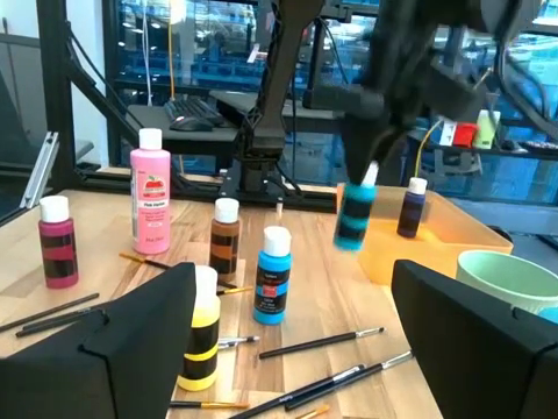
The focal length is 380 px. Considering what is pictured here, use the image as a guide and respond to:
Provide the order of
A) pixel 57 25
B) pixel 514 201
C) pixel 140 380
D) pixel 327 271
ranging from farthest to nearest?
pixel 514 201
pixel 57 25
pixel 327 271
pixel 140 380

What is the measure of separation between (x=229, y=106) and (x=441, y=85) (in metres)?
0.978

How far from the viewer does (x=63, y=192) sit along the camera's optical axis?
69.5 cm

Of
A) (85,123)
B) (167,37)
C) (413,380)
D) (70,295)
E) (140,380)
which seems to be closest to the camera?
(140,380)

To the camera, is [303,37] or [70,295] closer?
[70,295]

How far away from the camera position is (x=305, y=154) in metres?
3.499

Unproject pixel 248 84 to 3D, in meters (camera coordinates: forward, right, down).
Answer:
(3.197, -0.266, -1.064)

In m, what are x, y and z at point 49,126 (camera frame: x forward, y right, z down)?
(0.667, -0.419, -0.152)

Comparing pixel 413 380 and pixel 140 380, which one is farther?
pixel 413 380

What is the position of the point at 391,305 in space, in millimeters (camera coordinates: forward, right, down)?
(454, 133, 114)

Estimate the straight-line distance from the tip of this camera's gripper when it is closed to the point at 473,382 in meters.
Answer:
0.050

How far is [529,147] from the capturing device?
2.329 meters

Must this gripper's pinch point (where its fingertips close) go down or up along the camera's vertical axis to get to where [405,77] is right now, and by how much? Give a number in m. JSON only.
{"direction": "up", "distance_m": 0.139}

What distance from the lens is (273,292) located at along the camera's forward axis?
0.375 meters

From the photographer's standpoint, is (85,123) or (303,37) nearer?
(303,37)

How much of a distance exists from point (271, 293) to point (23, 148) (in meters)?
1.670

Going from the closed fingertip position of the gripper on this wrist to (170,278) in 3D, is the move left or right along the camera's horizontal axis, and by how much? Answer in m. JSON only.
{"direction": "left", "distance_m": 0.032}

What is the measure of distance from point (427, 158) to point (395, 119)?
2277 mm

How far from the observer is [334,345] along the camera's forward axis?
0.375 meters

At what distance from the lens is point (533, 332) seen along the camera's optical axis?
2.58 inches

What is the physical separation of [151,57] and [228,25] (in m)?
0.703

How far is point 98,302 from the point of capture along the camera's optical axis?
0.394 metres

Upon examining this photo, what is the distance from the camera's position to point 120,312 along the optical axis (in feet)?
0.233

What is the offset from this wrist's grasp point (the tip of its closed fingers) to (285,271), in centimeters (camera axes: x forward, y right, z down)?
(26.3, 0.0, 4.3)

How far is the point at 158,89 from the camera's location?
10.515ft

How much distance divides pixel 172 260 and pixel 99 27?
2807 mm
